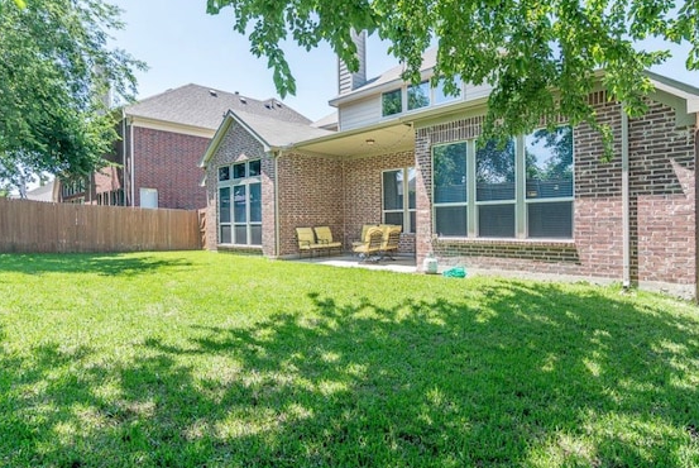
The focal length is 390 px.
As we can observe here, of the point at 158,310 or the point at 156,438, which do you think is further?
the point at 158,310

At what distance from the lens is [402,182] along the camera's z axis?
1255cm

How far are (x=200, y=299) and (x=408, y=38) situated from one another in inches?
197

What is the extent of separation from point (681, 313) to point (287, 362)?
17.3ft

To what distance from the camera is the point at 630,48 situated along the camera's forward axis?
497 cm

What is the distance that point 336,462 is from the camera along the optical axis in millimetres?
2160

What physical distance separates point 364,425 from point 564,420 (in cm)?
133

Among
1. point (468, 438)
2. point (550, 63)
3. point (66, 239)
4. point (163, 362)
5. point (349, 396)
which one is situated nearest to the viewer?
point (468, 438)

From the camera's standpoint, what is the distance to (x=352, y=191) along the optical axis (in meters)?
13.8

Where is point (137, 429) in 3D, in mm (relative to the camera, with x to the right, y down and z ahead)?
(-1329, 1225, 2494)

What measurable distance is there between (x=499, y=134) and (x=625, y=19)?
227cm

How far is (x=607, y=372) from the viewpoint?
3.31 metres

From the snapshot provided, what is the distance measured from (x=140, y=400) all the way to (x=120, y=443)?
0.55 metres

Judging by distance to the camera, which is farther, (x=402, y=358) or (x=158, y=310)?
(x=158, y=310)

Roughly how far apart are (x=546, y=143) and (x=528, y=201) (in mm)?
1120

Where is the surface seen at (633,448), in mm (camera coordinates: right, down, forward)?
(1687, 1268, 2268)

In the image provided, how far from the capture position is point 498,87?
5.81 metres

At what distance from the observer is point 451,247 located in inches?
337

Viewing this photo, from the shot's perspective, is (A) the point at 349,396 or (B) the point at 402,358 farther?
(B) the point at 402,358

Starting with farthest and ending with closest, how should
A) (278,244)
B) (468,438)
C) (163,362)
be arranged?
1. (278,244)
2. (163,362)
3. (468,438)

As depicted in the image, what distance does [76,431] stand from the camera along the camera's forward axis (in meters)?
2.46

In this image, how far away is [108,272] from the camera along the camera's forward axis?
8.88 meters

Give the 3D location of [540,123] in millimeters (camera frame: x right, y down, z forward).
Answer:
(3561, -2062, 7117)
